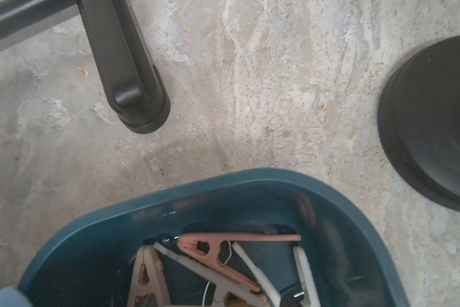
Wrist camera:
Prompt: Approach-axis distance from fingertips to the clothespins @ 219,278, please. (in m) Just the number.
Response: 0.034

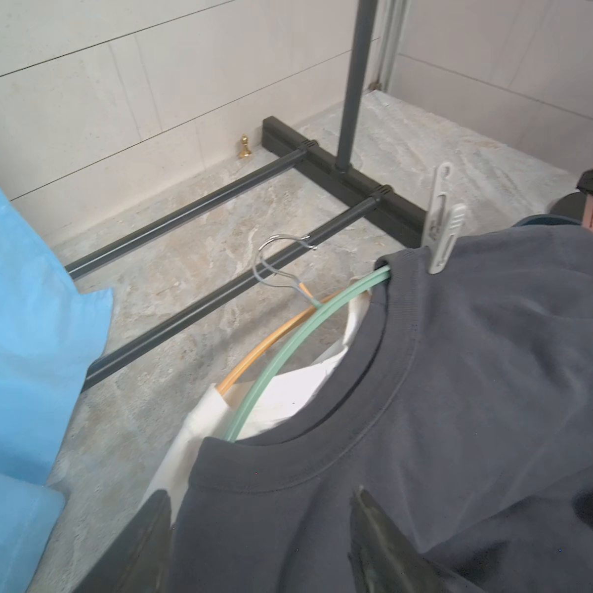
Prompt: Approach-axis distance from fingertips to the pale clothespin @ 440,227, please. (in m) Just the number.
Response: 0.179

